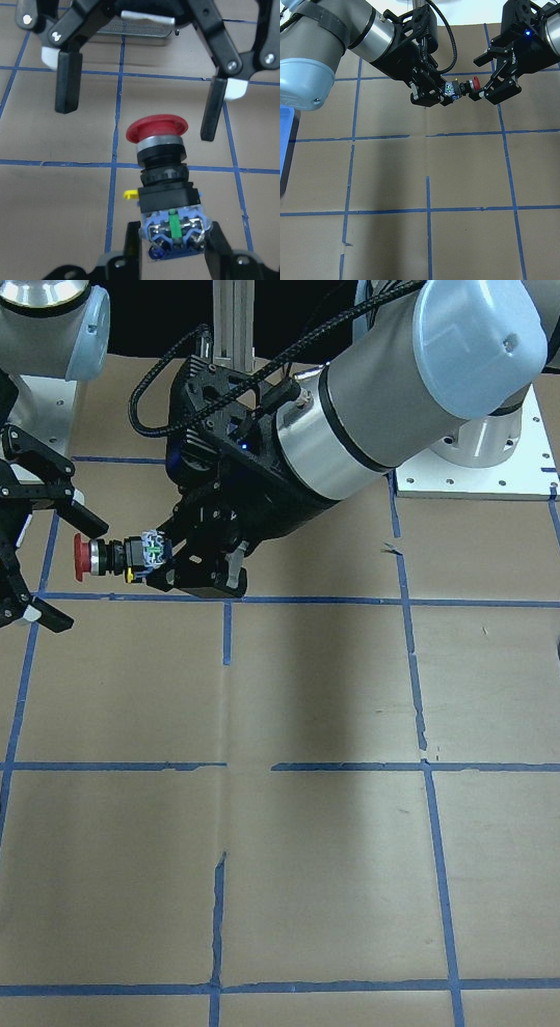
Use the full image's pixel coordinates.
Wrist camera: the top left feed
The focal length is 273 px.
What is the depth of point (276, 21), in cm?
13.3
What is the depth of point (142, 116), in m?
0.525
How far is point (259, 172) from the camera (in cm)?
49.8
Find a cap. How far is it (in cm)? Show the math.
Location: (157, 126)
Edges: (126, 133), (186, 121)
Span in the image = √((186 - 126)² + (133 - 121)²) = 61 px
True span ≈ 3.9 cm
Depth = focal length × true span / span in the image = 273 × 3.9 / 61 = 17.5 cm
